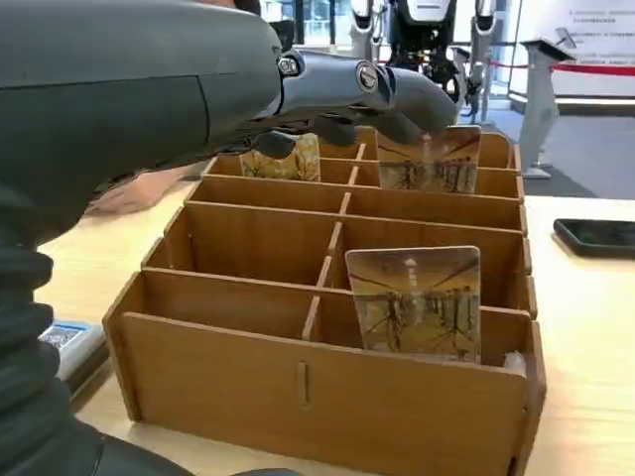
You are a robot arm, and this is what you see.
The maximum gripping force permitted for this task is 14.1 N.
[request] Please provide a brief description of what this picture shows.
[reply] A dark robotic hand reaches over a brown wooden organiser with compartments, some of which hold picture cards, on a light-coloured table.
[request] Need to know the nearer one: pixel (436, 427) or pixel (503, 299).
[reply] Pixel (436, 427).
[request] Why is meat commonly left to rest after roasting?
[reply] Resting allows the juices to redistribute, so that the meat remains moist when it is carved.
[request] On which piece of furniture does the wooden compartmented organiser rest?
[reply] On a light wooden table.
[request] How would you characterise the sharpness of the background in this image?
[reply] Somewhat soft and lacking fine detail.
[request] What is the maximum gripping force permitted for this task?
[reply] The maximum permitted gripping force is 14.1 N.
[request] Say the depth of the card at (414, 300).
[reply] 177 millimetres.
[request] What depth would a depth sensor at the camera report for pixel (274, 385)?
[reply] 196 millimetres.
